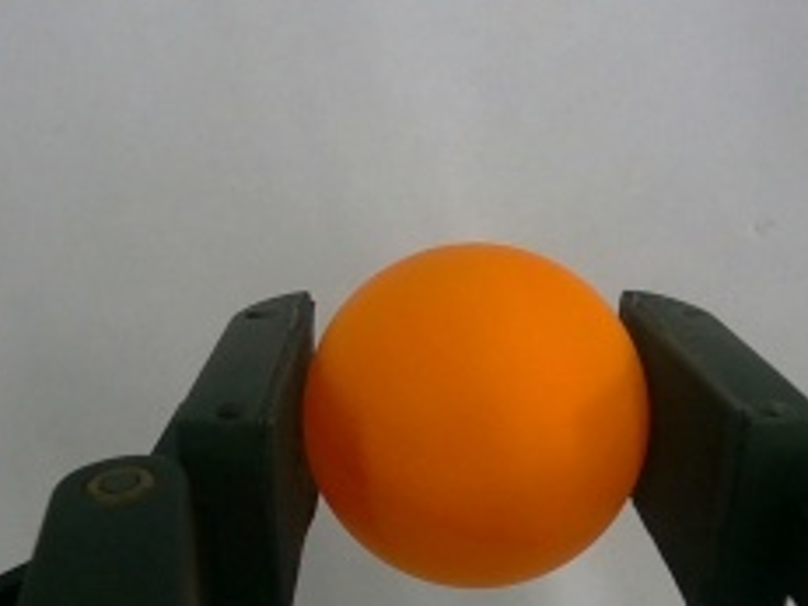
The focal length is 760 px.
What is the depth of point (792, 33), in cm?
16.5
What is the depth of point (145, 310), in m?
0.167
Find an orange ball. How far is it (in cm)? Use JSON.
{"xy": [477, 404], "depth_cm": 8.6}
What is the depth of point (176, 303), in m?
0.167
